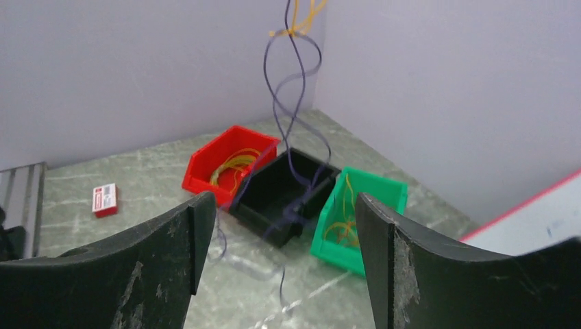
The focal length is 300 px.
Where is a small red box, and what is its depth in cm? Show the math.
Pixel: (105, 205)
Edge pixels: (92, 200), (117, 200)
Size in pixels = 117 - 92 = 25 px
Real size: about 4.5 cm
Depth = focal length * real size / size in pixels = 300 * 4.5 / 25 = 54.0 cm
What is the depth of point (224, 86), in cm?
75.7
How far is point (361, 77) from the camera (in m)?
0.76
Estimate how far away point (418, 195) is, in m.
0.63
